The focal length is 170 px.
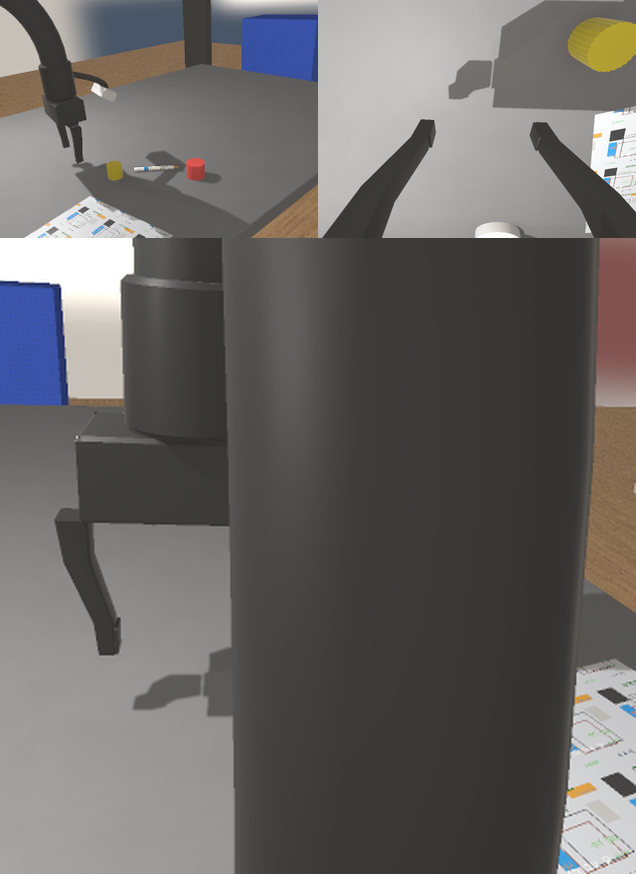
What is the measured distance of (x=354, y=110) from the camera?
0.186 metres

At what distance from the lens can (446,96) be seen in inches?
6.94

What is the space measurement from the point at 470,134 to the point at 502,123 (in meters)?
0.040

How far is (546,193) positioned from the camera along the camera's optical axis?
28.0cm

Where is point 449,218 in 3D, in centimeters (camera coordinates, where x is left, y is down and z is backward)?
(5.3, 18.8, -33.2)

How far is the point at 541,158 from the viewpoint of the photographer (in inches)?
9.12

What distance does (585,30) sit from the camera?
0.127 metres

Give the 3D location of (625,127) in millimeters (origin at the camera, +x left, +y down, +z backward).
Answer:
(-165, 10, -201)

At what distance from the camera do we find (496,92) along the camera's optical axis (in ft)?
0.569

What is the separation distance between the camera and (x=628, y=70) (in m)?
0.162

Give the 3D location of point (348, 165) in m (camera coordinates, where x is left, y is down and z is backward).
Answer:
(0.187, 0.068, -0.243)

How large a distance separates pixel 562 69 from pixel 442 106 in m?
0.122

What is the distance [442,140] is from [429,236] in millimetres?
293

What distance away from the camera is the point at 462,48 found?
147mm

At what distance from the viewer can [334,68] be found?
0.515ft
